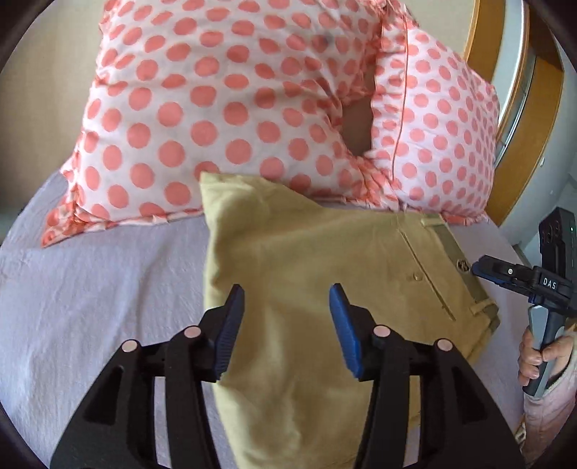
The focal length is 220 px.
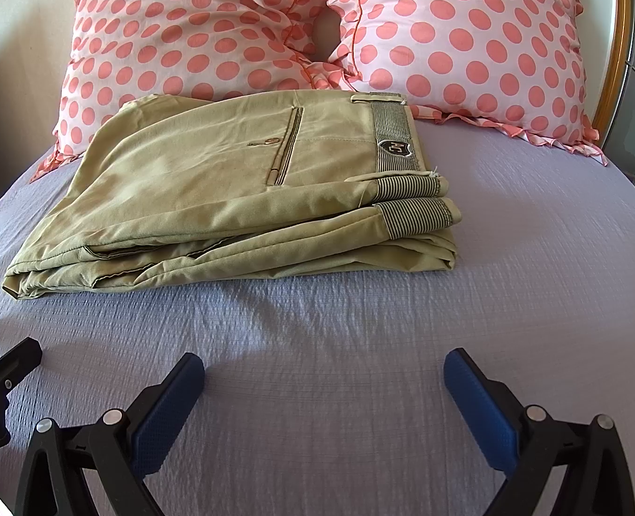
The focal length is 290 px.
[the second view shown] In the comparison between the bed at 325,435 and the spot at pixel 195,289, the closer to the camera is the bed at 325,435.
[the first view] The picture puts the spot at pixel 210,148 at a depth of 208 millimetres.
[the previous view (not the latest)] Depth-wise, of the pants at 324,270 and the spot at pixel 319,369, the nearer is the spot at pixel 319,369.
